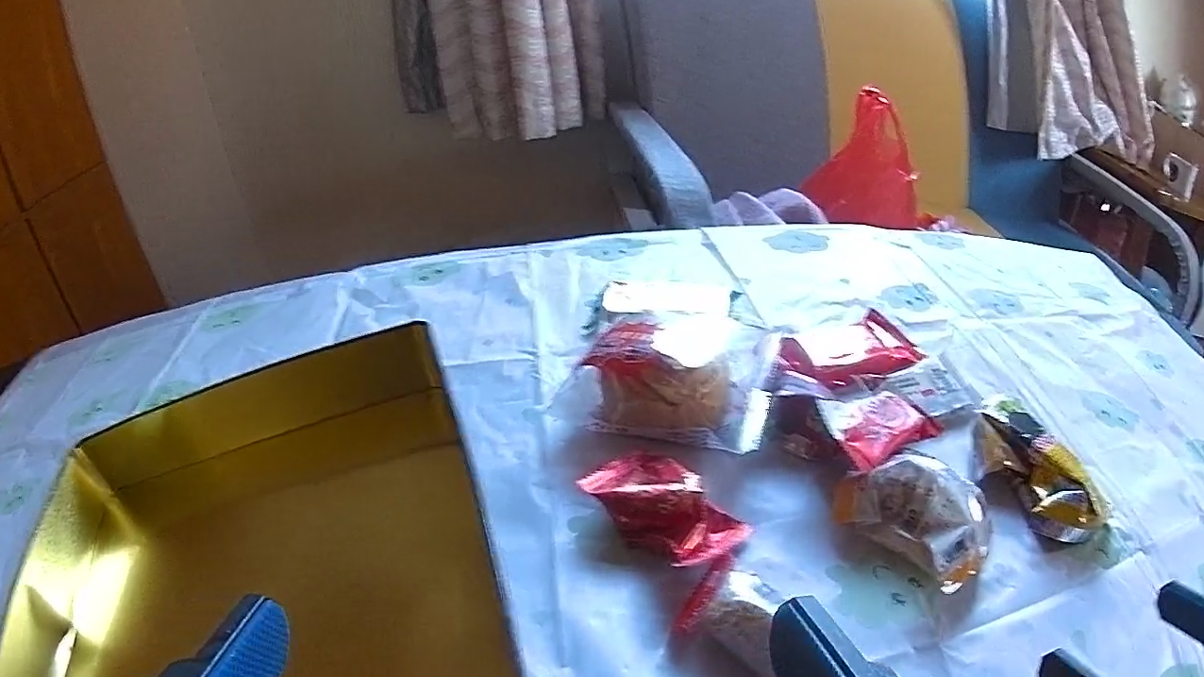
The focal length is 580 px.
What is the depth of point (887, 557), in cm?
24.0
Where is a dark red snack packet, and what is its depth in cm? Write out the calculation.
Position in the image: (650, 495)
Endpoints: (629, 542), (697, 474)
Apparent size = √((697 - 629)² + (542 - 474)²) = 96 px
Real size ≈ 4.6 cm
Distance = focal length × real size / apparent size = 580 × 4.6 / 96 = 27.8 cm
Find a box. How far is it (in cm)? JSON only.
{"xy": [314, 482], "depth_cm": 33.1}
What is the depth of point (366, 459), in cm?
34.0
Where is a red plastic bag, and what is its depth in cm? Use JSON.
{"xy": [864, 184], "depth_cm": 67.2}
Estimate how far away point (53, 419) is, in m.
0.457
